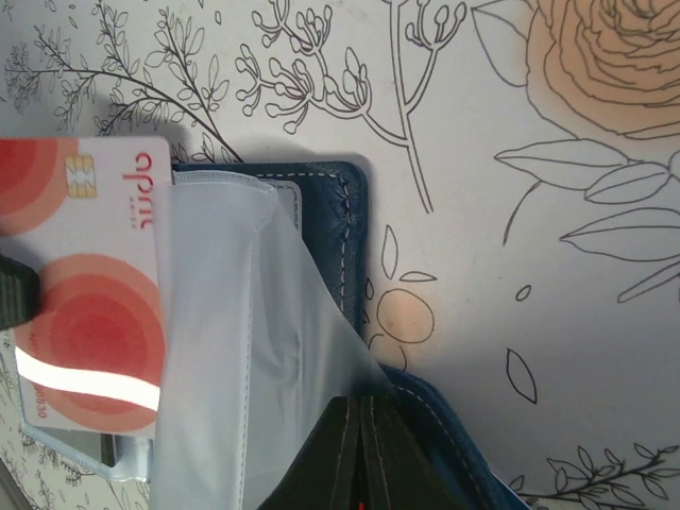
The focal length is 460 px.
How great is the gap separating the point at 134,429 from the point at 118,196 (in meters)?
0.068

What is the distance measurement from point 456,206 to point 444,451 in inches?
1.85

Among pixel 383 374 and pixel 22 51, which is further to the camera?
pixel 22 51

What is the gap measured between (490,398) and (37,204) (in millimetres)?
126

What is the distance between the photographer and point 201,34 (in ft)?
0.373

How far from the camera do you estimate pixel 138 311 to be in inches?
4.99

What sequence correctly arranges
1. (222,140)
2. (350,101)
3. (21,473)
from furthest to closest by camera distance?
(21,473) > (222,140) > (350,101)

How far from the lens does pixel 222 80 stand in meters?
0.112

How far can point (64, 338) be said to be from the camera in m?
0.134

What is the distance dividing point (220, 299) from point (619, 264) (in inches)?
3.25

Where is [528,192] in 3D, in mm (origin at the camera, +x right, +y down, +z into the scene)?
(31, -10, 74)

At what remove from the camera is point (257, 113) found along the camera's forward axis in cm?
10.6

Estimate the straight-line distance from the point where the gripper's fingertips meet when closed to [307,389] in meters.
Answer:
0.016

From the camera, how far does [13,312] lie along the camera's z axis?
0.421 feet

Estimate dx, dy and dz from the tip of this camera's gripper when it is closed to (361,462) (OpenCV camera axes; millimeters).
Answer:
(-2, -1, -21)

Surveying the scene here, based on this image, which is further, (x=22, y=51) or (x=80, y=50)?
(x=22, y=51)

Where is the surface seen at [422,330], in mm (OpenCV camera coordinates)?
(16, 15, 89)

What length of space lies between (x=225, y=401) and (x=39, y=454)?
0.509ft

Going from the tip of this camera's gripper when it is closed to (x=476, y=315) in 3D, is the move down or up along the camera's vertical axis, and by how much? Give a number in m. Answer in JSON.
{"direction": "up", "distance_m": 0.024}

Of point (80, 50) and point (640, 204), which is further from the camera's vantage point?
point (80, 50)

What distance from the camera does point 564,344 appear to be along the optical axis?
0.241ft

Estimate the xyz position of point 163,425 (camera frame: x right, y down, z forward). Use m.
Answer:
(-0.049, 0.047, 0.126)

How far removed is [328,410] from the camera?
0.275 ft

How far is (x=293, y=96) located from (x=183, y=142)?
0.040 meters

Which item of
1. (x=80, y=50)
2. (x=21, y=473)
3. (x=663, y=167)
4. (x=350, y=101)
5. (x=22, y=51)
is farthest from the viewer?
(x=21, y=473)

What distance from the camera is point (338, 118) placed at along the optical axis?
0.094 metres

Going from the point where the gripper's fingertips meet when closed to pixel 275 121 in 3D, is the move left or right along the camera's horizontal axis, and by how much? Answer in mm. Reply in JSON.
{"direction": "left", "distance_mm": 20}
